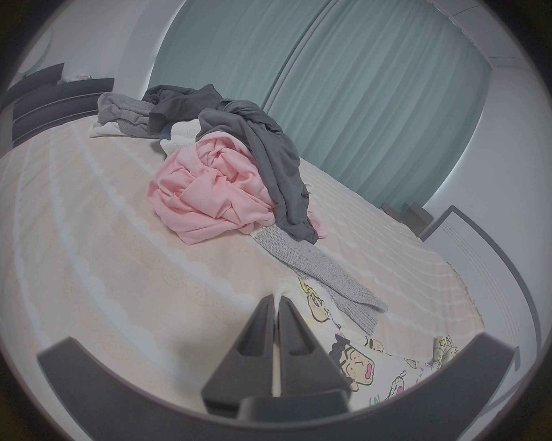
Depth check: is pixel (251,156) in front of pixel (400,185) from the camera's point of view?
yes
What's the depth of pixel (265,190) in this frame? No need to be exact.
Roughly 19 cm.
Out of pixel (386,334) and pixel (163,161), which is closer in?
That would be pixel (386,334).
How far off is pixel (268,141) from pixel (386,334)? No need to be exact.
Somewhere around 34 cm.
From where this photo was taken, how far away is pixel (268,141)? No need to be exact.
19 cm.
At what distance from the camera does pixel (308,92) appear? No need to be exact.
About 90 cm from the camera.
